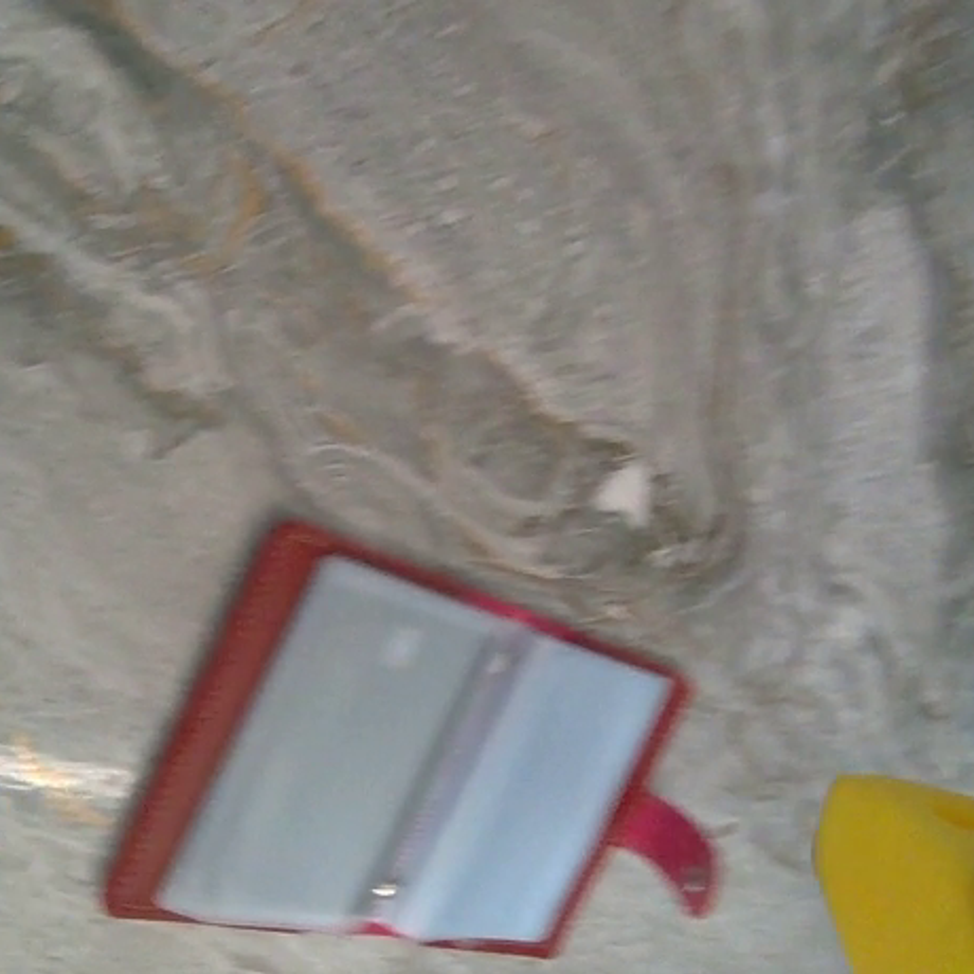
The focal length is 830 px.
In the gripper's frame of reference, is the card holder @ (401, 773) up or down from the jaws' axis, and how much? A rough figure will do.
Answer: Down by 0.09 meters
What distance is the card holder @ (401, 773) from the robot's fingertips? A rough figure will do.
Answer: Approx. 0.14 meters
